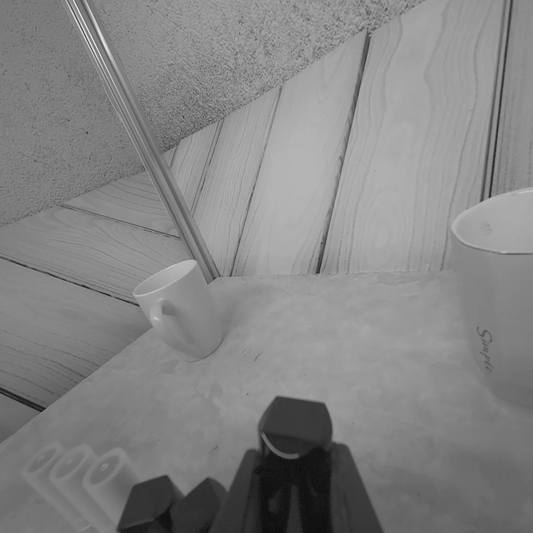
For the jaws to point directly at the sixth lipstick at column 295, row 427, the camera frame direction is up.
